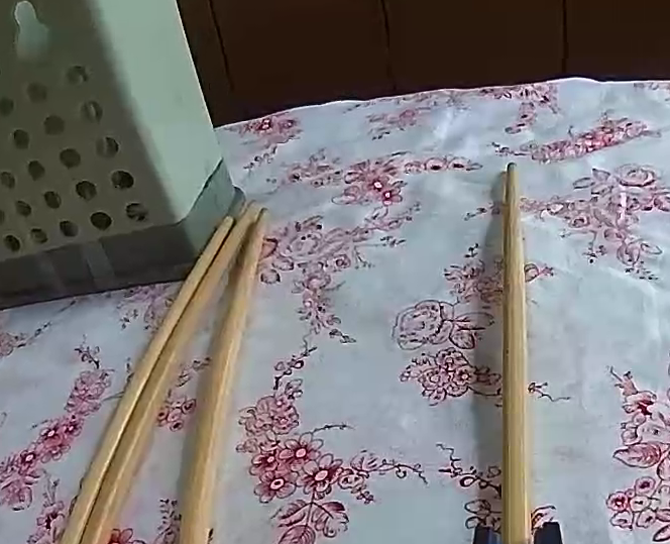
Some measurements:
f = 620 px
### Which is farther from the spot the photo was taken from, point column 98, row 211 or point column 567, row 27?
Point column 567, row 27

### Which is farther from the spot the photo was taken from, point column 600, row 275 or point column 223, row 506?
Point column 600, row 275

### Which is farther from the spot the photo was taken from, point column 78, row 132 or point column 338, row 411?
Point column 78, row 132

